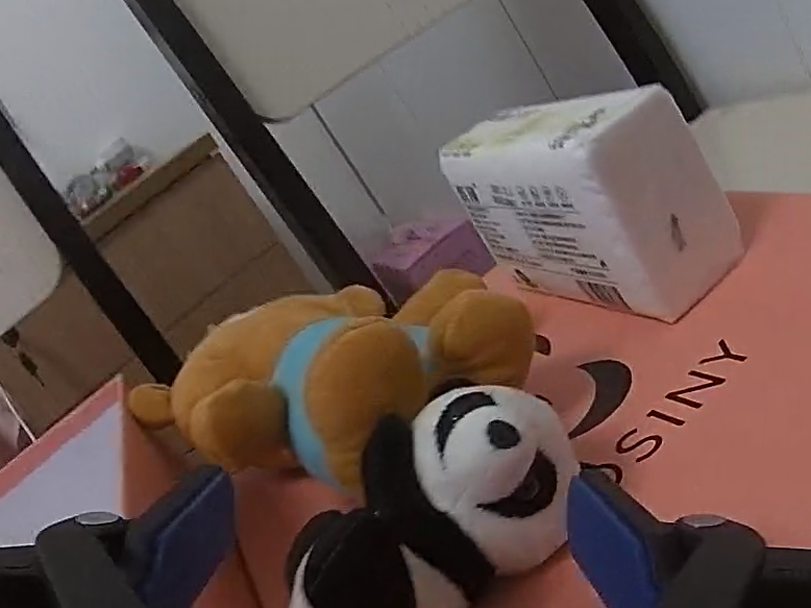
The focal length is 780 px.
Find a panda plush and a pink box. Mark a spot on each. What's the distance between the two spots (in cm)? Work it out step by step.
Panda plush: at (467, 483), depth ≈ 21.6 cm
Pink box: at (444, 243), depth ≈ 123.3 cm
Offset across the image ≈ 14.5 cm
Depth offset = 123.3 - 21.6 = 101.7 cm
Total distance = √(offset across the image² + depth offset²) = √(14.5² + 101.7²) = 102.7 cm
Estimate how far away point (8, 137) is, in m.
0.46
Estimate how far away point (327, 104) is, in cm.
141.1
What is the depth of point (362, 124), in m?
1.35
